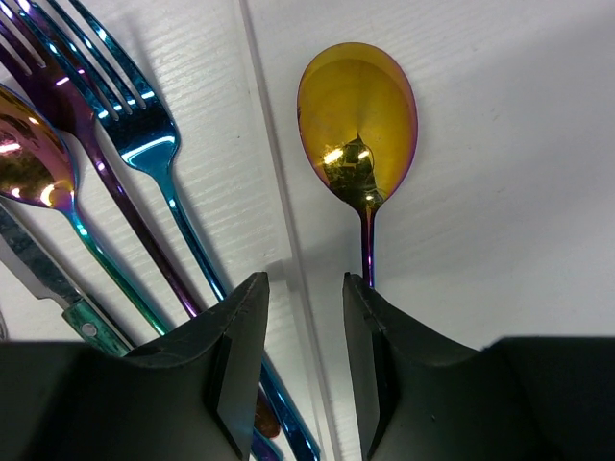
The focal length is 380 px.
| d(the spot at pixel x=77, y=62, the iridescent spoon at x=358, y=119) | 9.6 centimetres |
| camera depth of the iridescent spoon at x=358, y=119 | 12.0 centimetres |
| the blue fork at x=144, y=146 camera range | 13.5 centimetres |
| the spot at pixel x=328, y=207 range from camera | 14.4 centimetres |
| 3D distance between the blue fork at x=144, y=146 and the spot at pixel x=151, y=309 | 6.8 centimetres |
